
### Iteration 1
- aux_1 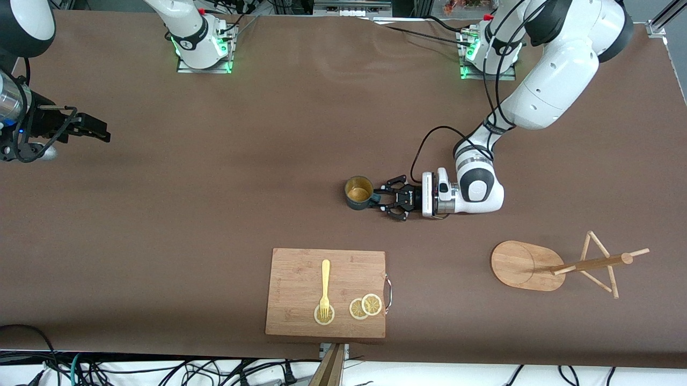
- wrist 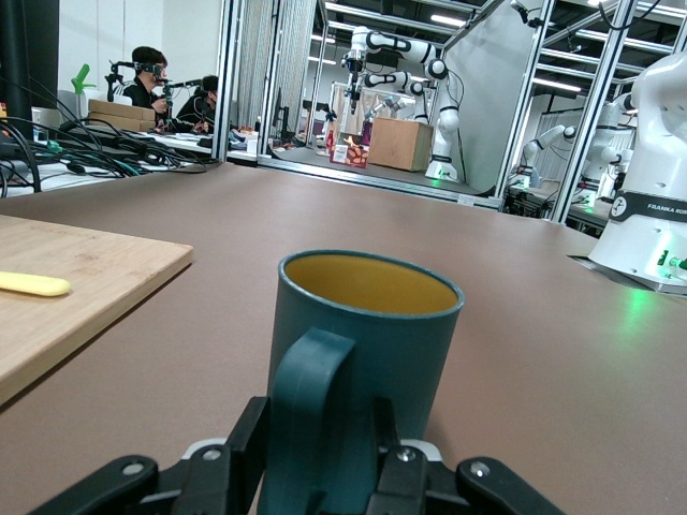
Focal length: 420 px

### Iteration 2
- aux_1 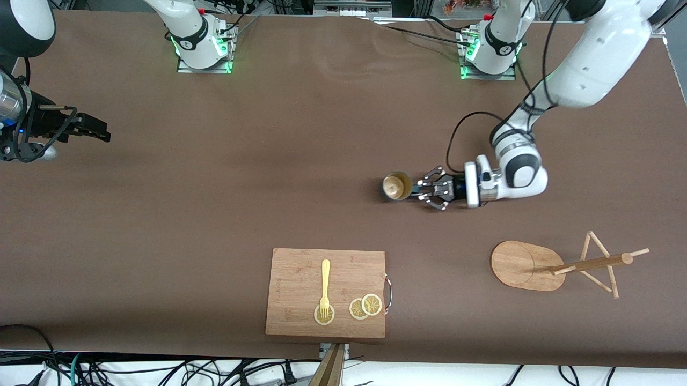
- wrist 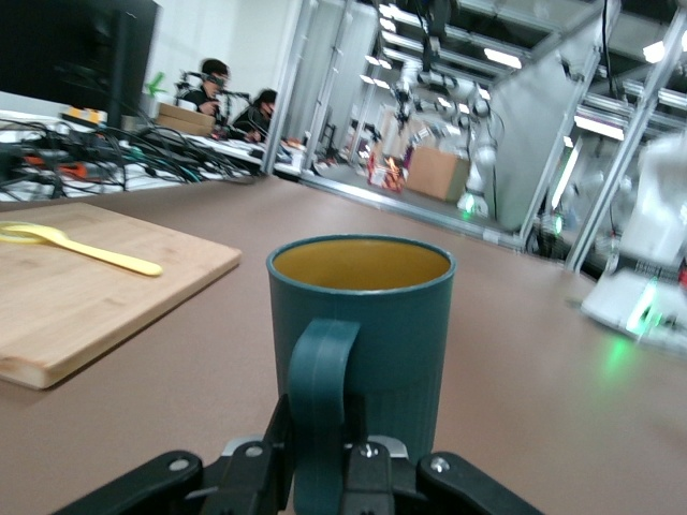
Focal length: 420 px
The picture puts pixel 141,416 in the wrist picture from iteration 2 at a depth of 25.3 centimeters.
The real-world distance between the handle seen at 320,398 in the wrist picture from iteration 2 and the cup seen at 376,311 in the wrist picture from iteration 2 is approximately 3.3 centimeters.
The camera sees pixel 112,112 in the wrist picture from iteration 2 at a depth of 98.4 centimeters.
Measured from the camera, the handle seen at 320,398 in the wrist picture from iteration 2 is 12.7 centimeters away.
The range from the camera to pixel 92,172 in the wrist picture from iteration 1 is 84.0 centimeters.
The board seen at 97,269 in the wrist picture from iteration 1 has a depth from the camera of 33.5 centimeters.
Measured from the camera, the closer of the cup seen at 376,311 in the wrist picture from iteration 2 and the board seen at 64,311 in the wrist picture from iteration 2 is the cup.
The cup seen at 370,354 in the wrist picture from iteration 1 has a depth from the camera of 14.2 centimeters.
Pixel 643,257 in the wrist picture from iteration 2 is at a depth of 78.8 centimeters.
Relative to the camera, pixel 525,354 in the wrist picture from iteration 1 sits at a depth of 35.8 centimeters.
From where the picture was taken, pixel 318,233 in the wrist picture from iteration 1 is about 66.6 centimeters away.
